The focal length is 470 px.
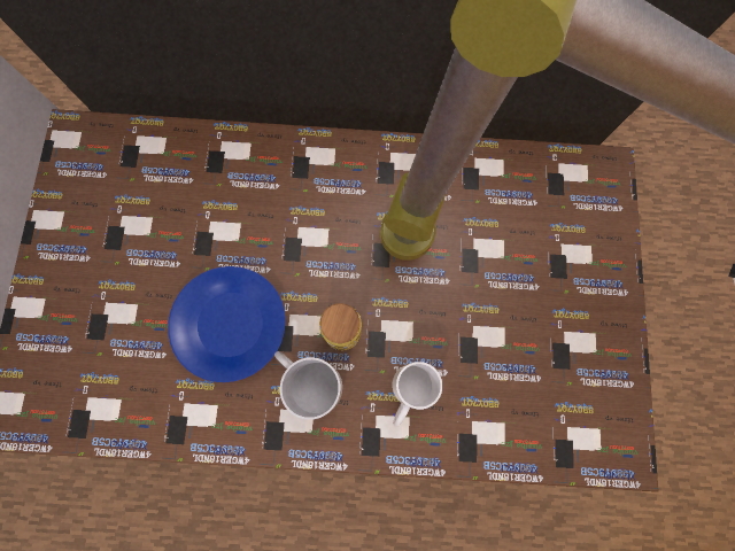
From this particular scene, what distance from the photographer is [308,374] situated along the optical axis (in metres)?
0.794

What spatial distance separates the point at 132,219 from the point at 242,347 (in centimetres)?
31.1

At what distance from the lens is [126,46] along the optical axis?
0.837 m

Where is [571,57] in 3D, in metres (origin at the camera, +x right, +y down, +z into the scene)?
(0.145, -0.155, 0.336)

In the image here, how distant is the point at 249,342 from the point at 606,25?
66.8 cm

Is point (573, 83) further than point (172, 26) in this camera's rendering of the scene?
Yes

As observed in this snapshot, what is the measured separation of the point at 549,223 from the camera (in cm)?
86.8

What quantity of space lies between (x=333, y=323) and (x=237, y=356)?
0.693 feet

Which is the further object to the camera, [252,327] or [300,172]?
[300,172]

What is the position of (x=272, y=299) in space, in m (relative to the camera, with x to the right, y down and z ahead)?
(-0.162, 0.040, 0.807)

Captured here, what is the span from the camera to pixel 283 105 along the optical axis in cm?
98.6

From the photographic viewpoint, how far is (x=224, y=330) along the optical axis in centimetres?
80.8

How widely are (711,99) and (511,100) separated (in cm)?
58.6

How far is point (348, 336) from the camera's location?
68.8 centimetres

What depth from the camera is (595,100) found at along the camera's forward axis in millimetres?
907

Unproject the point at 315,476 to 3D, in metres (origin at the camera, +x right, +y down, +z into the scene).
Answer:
(-0.162, 0.625, 1.469)

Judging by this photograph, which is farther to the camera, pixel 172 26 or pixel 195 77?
pixel 195 77

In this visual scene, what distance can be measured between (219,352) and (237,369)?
4.4 cm

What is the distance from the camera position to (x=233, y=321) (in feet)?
2.660

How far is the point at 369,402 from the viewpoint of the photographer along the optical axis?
0.790 m

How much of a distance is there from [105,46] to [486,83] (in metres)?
0.775
